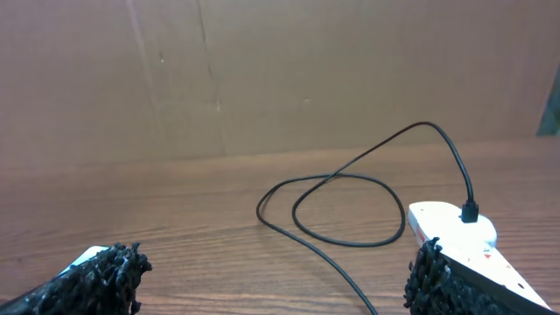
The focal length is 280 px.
Question: Side of the black plug with respect to the end effector: left or right? Use a full sentence.
Answer: The lateral correction needed for the black plug is to the right.

Question: How far is the black plug in front of your fingers, counting only the direction they point? No need to be exact. Use a full sentence.
Answer: The fingertips would draw level with the black plug after a forward move of 166 millimetres.

